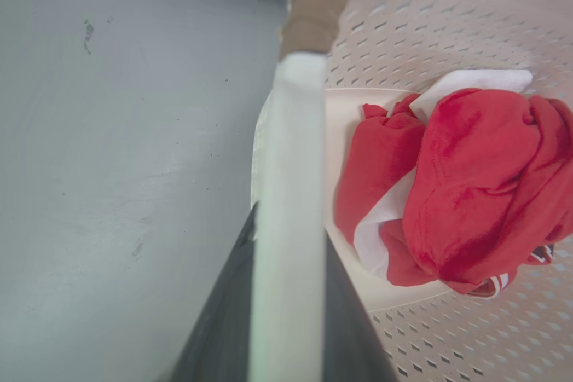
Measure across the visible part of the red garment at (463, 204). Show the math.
Actual span ≈ 14.0 cm
Edge pixels: (453, 288), (479, 89)
Apparent span = √((479 − 453)² + (288 − 89)²) = 201 px
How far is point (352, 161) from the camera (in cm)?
21.9
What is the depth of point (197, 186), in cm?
23.1
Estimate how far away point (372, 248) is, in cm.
23.1
